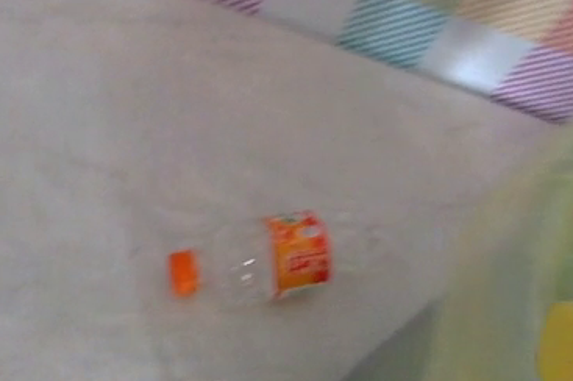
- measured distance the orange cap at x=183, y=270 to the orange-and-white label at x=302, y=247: 8.6 centimeters
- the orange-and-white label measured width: 4.1 centimeters
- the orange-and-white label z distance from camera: 43.4 centimeters
